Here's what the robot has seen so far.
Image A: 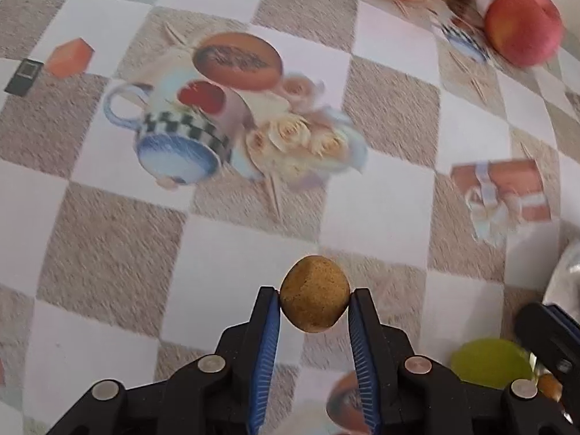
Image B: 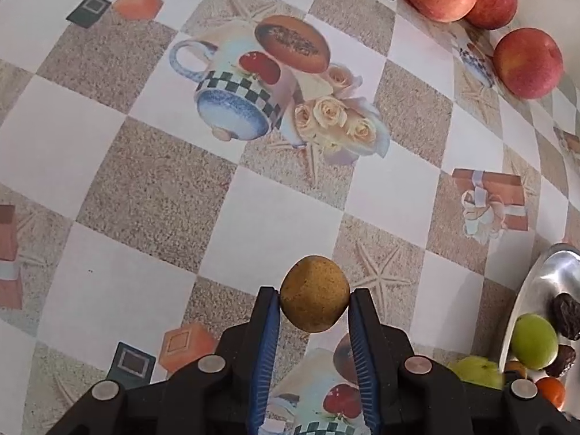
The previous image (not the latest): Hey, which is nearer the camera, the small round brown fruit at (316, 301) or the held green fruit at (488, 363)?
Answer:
the small round brown fruit
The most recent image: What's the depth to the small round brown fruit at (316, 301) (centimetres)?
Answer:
11.2 centimetres
